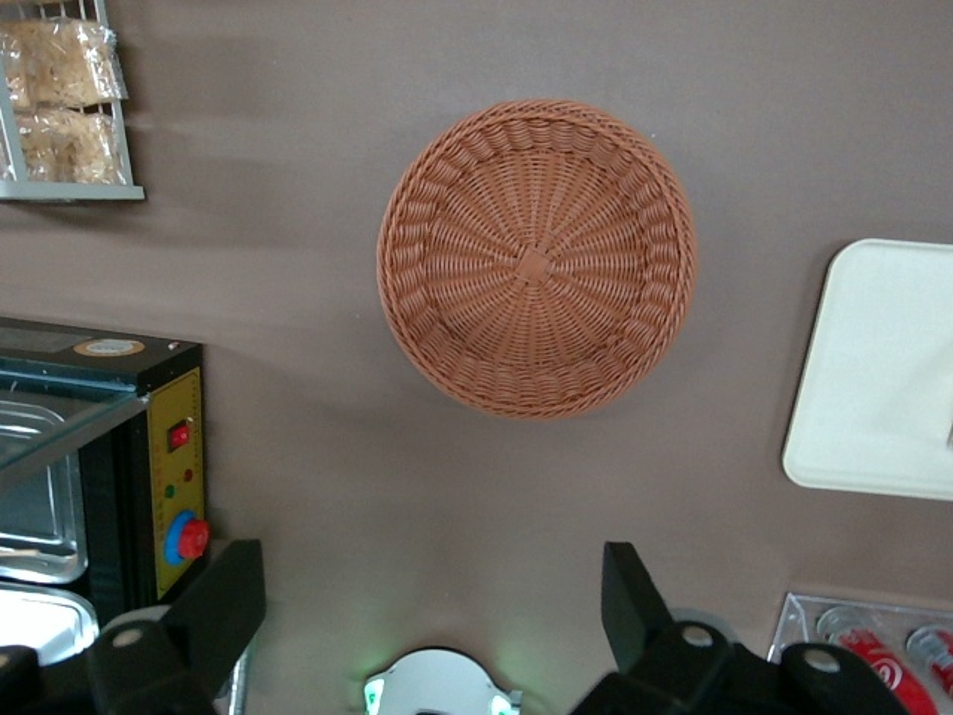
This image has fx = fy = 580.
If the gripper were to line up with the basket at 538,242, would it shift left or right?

right

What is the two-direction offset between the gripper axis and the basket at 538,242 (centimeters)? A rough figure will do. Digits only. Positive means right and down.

[7, -10]

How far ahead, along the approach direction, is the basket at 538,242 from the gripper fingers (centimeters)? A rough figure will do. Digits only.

43

